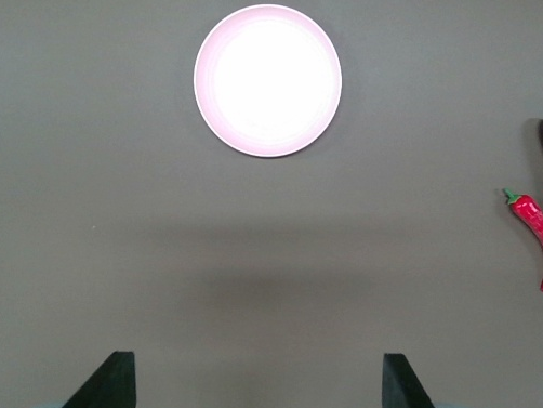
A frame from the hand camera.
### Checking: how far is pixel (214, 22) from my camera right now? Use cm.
Roughly 57.1 centimetres

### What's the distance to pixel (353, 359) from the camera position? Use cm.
Roughly 64.6 centimetres

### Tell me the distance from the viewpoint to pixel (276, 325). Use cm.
Roughly 64.0 centimetres

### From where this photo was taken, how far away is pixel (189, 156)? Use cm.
Roughly 60.2 centimetres

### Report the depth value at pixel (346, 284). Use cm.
Roughly 62.6 centimetres

